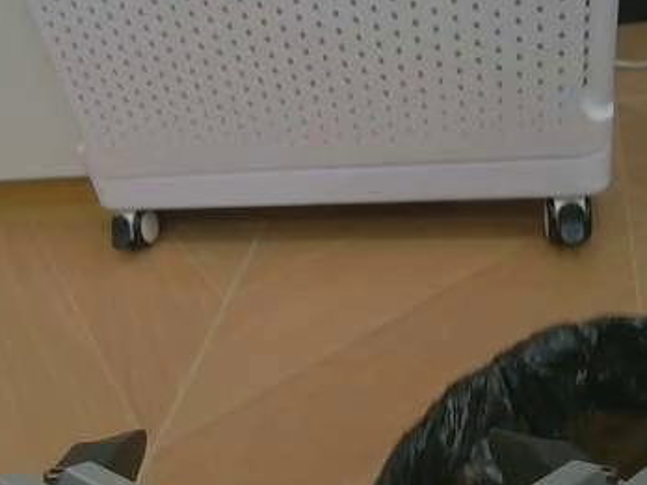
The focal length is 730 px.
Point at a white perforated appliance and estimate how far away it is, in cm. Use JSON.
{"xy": [289, 10], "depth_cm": 64.3}
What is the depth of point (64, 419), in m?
0.68
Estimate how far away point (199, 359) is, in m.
0.70
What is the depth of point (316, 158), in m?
0.73
